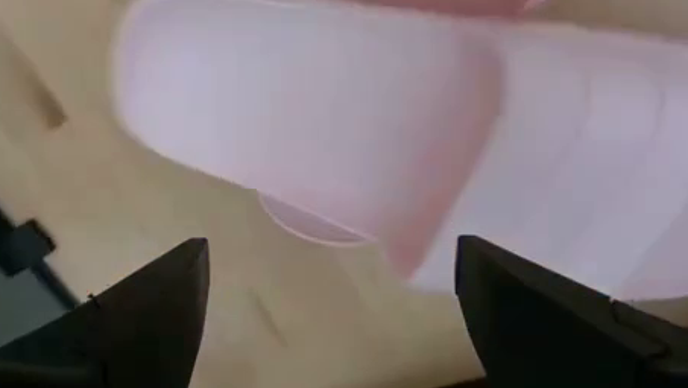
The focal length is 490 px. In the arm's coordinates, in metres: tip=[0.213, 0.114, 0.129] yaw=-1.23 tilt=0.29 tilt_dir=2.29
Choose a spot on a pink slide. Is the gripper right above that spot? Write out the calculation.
Pink slide: at (590, 125)
Spot straight below the gripper: (372, 125)
Error right in the image ~ 0.064 m
Error up in the image ~ 0.013 m
Image right, in the arm's axes = (cos(yaw), sin(yaw)) = (cos(-1.23), sin(-1.23)) = (0.334, -0.942)
Image up, in the arm's axes = (-sin(yaw), cos(yaw)) = (0.942, 0.334)
Move = error right * image right + error up * image up = 0.064 * (0.334, -0.942) + 0.013 * (0.942, 0.334) = (0.034, -0.056) m
Goal = tip + move = (0.213, 0.114) + (0.034, -0.056) = (0.247, 0.058) m
Distance to move = sqrt(0.034**2 + (-0.056)**2) = 0.066 m
Lined up (within 0.02 m)? 0.066 >= 0.02, so no
